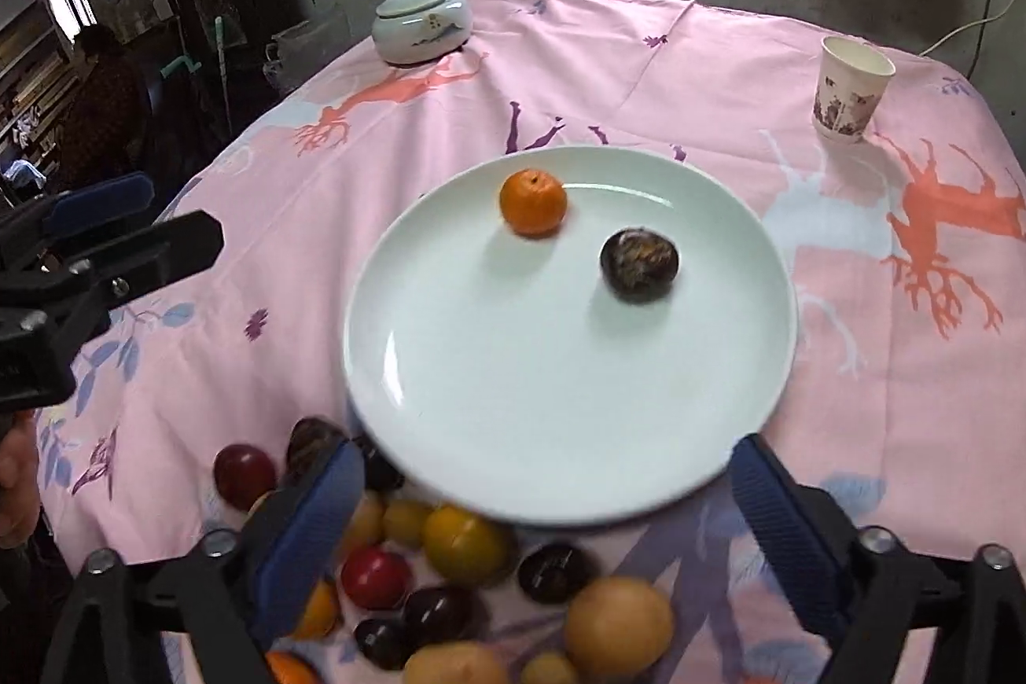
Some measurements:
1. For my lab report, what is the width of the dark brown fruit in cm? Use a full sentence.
Side to side, the width of the dark brown fruit is about 4.4 centimeters.
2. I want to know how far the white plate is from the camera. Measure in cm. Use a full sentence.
Relative to the camera, the white plate sits at a depth of 24.7 centimeters.
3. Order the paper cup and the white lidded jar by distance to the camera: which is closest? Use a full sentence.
For the paper cup versus the white lidded jar, closer to the camera is the paper cup.
